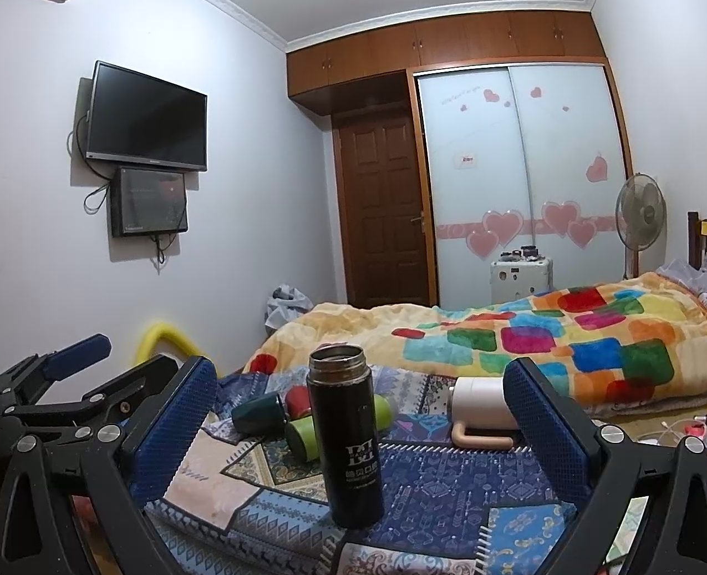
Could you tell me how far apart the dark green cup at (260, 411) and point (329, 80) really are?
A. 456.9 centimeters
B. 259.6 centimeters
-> B. 259.6 centimeters
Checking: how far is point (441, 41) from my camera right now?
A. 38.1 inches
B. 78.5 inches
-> B. 78.5 inches
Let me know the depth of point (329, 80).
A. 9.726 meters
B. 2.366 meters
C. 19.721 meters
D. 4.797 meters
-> B. 2.366 meters
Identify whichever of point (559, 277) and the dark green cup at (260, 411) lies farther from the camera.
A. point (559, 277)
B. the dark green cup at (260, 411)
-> A. point (559, 277)
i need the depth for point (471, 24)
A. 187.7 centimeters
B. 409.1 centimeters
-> A. 187.7 centimeters
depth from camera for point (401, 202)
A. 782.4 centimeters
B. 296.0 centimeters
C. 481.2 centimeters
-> B. 296.0 centimeters
